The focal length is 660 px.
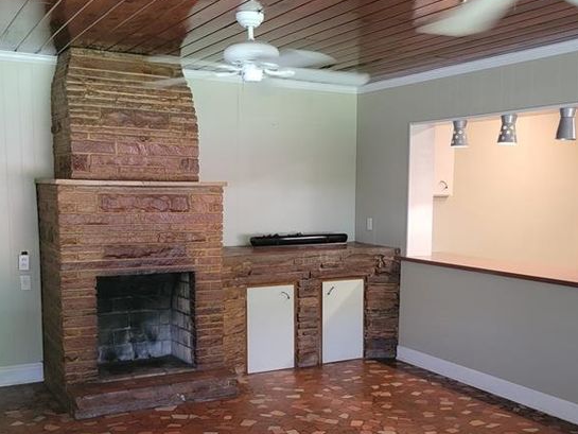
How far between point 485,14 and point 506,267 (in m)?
2.12

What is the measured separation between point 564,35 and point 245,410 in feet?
9.95

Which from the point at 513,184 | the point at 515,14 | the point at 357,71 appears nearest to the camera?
the point at 515,14

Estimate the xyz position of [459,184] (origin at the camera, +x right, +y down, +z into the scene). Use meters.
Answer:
(1.57, -0.30, 6.05)

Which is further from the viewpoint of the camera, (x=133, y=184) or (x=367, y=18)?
(x=133, y=184)

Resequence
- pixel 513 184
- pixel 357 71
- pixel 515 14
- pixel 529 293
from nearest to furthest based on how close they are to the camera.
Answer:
1. pixel 515 14
2. pixel 529 293
3. pixel 357 71
4. pixel 513 184

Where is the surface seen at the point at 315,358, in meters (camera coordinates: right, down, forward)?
(0.22, 1.16, 5.35)

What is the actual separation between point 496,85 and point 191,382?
2.95 metres

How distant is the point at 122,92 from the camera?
4.57 meters

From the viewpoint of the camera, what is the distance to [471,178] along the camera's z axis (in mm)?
6106

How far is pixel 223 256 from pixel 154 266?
0.57 m

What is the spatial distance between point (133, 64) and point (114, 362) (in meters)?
2.16

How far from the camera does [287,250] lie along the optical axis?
5292 mm

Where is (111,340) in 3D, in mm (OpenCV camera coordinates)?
(-1333, 933, 4991)

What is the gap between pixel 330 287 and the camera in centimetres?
537

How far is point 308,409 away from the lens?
4.27 metres

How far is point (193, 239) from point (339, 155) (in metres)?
1.93

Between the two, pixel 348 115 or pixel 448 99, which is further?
pixel 348 115

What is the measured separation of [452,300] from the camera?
5012mm

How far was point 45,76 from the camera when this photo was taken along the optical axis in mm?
4886

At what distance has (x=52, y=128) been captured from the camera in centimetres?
488

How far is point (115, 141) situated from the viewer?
4505mm

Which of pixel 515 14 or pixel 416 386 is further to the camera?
pixel 416 386
